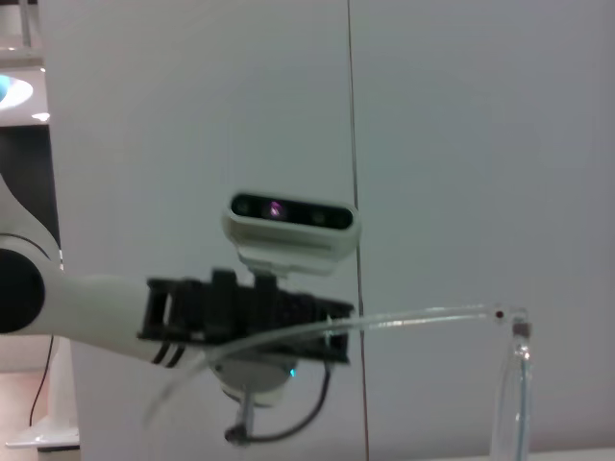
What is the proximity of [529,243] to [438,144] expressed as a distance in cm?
18.4

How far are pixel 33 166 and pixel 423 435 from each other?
2327 mm

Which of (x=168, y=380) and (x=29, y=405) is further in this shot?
(x=29, y=405)

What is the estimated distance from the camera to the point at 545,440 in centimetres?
80.6

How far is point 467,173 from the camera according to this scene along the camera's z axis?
0.793 m

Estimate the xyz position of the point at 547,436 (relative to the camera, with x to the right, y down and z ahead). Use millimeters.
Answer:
(320, 281, 807)

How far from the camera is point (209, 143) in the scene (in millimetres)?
782

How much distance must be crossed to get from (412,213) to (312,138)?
0.559 ft

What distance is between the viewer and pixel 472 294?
0.801 metres

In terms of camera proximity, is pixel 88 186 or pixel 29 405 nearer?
pixel 88 186

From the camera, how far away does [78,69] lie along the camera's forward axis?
769 millimetres

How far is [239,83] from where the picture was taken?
77.7 cm

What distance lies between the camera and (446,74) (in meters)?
0.782

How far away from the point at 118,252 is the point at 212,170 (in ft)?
0.551

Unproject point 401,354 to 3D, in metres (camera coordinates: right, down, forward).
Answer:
(0.120, 0.168, 0.801)

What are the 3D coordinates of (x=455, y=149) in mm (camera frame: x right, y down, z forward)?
(191, -113, 791)

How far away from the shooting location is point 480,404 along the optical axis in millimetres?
805

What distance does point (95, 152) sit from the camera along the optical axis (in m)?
0.778

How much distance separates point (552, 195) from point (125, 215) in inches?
22.68

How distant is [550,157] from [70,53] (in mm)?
650
